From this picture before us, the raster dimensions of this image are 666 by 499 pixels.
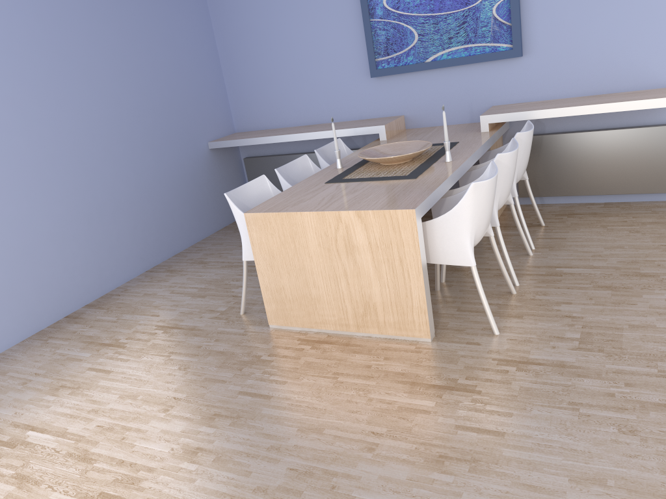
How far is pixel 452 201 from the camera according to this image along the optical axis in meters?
3.27

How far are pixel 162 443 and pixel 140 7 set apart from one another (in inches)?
146

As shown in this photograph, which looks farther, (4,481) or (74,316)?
(74,316)

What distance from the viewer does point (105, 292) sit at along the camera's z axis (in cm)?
446

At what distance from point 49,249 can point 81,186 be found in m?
0.53

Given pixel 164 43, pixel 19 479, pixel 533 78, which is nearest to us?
pixel 19 479

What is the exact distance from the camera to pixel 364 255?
116 inches

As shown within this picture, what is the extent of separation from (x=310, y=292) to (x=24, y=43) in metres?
2.61

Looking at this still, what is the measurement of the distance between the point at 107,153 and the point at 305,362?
2.56 metres

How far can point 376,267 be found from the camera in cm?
295

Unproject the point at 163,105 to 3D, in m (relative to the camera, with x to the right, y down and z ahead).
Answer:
(-1.47, -1.25, 4.99)

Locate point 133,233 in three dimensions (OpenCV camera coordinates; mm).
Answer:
(-1628, -130, 4709)

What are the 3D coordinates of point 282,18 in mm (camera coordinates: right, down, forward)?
(-454, -2082, 5193)

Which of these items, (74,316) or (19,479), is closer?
(19,479)

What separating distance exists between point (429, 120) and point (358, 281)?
2.40 meters

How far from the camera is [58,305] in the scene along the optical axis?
411 centimetres

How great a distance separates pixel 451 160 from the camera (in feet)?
11.7

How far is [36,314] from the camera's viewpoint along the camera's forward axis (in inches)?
156

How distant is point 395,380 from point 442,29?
3.05 metres

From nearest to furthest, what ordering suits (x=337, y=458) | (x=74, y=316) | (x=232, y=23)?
(x=337, y=458) → (x=74, y=316) → (x=232, y=23)

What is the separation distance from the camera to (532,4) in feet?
14.0

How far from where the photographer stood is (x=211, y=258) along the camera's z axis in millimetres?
4857

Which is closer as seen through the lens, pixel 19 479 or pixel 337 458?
pixel 337 458
